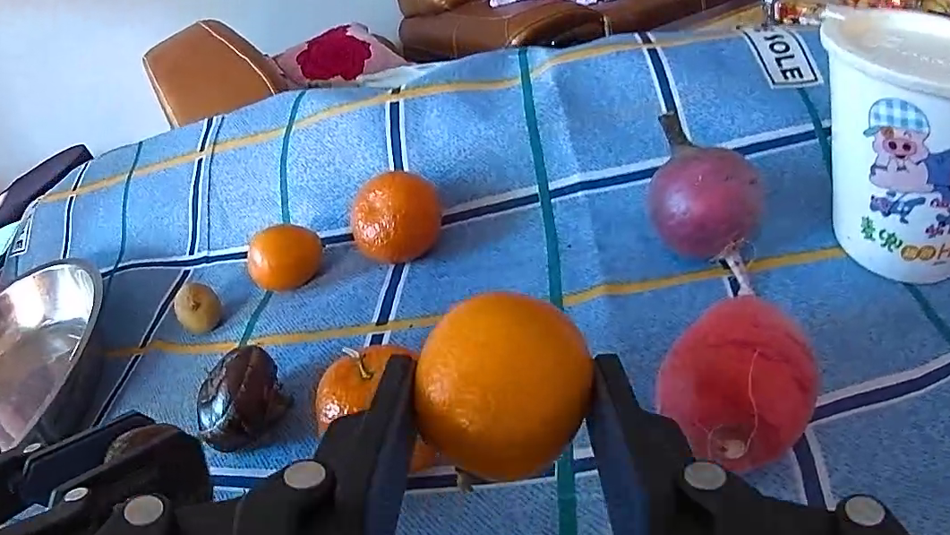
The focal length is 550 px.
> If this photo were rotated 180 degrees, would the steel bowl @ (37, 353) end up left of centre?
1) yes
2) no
2) no
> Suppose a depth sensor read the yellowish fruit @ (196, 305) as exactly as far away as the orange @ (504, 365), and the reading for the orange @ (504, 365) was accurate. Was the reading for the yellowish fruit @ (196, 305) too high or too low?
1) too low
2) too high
1) too low
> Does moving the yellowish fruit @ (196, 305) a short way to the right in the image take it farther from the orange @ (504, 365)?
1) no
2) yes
1) no
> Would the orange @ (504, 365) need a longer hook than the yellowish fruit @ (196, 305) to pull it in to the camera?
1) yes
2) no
2) no
